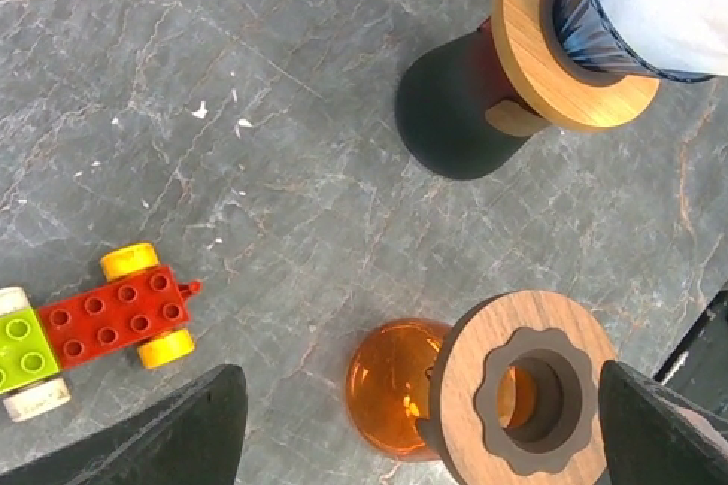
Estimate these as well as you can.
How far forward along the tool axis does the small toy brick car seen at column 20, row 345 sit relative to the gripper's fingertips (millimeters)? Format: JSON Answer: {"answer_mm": 85}
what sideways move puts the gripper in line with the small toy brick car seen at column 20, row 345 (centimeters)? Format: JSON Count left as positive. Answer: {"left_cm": 18}
